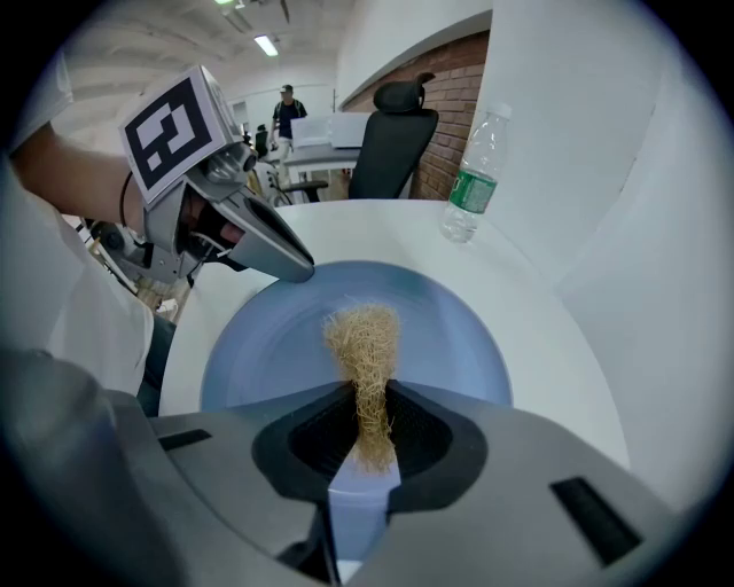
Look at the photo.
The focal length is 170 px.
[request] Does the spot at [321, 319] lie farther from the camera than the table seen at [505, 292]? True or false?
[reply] false
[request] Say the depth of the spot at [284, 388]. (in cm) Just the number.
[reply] 12.9
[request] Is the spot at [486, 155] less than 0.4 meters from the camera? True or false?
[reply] true
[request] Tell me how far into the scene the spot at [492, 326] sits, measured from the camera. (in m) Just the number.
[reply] 0.180
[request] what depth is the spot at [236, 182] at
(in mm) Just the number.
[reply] 108
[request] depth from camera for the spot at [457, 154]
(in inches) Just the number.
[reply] 24.5
